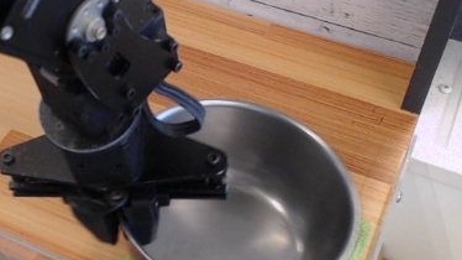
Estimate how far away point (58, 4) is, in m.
0.212
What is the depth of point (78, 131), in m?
0.284
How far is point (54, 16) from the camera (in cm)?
21.4
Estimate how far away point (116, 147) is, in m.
0.295
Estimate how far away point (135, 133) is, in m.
0.309
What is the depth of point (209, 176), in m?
0.319
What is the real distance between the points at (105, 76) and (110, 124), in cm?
4.0
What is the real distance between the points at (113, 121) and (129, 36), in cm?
4.8
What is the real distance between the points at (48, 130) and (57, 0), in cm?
8.6
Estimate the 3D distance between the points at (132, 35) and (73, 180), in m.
0.100
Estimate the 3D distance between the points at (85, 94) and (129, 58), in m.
0.020
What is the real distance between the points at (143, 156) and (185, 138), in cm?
2.0
